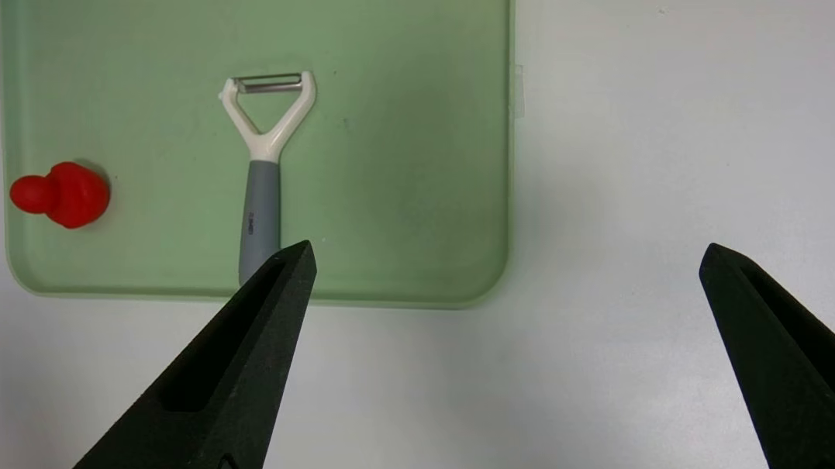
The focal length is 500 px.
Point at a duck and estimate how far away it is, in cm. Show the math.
Position in the image: (61, 196)
Edge pixels: (50, 218), (73, 162)
Size in the image = sqrt((73 - 50)**2 + (218 - 162)**2) = 61 px
Physical size ~ 4.2 cm
Depth = focal length * physical size / size in the image = 500 * 4.2 / 61 = 34.4 cm
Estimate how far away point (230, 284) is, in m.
0.341
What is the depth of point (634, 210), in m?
0.279
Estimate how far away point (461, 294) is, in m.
0.304
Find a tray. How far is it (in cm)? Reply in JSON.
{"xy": [412, 156], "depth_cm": 30.7}
